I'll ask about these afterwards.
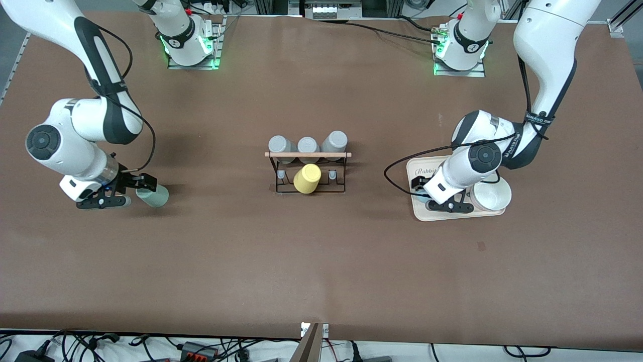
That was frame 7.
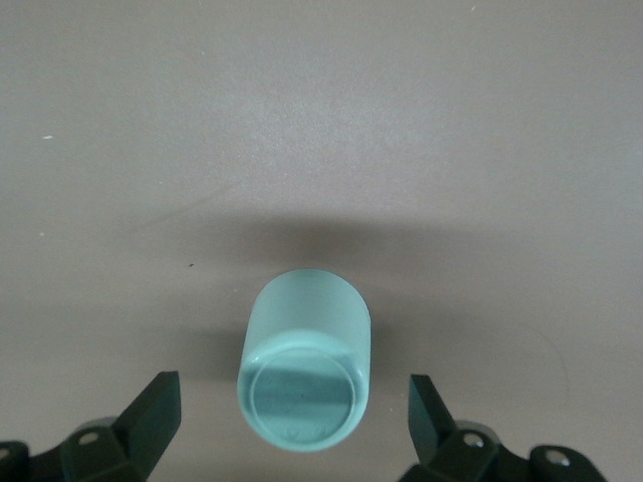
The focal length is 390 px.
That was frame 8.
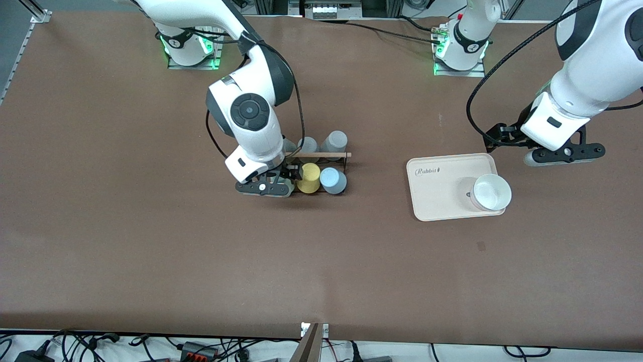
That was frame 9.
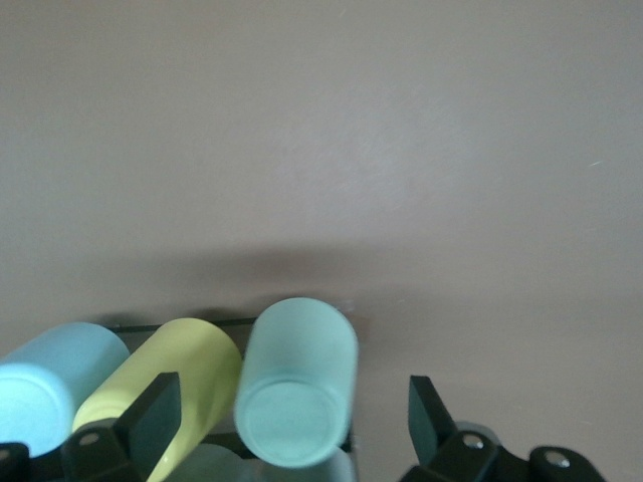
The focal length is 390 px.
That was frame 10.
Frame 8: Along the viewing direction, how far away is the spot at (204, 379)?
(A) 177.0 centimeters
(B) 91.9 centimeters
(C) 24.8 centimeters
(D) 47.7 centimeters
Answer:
(C)
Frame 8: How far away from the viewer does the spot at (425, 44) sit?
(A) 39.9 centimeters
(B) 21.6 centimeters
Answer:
(B)
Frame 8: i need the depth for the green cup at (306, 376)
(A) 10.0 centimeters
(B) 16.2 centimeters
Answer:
(B)
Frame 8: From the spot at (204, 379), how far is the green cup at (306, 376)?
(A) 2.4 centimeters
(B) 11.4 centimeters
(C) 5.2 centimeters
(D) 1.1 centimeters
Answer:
(B)
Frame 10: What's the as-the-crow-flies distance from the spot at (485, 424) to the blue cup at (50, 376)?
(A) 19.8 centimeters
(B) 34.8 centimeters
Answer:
(B)
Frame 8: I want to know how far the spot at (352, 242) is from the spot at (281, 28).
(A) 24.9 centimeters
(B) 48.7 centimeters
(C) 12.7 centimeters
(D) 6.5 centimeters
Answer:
(C)
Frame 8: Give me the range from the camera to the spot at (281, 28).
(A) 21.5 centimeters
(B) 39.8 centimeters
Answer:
(A)
